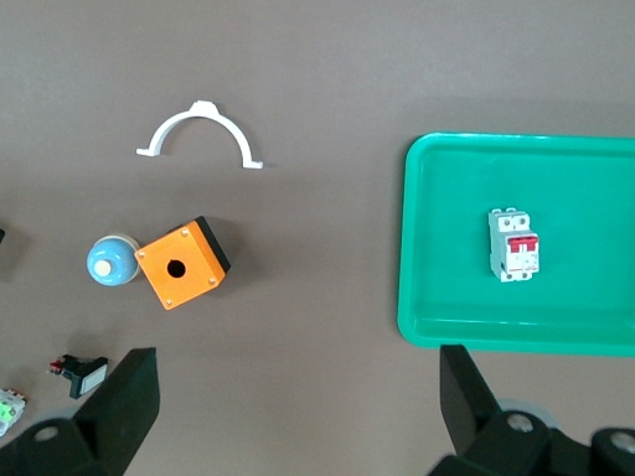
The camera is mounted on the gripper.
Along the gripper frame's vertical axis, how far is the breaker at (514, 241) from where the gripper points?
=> 2 inches down
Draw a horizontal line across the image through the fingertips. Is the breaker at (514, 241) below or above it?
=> above
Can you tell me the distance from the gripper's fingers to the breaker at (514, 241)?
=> 16 inches
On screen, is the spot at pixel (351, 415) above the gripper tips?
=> no
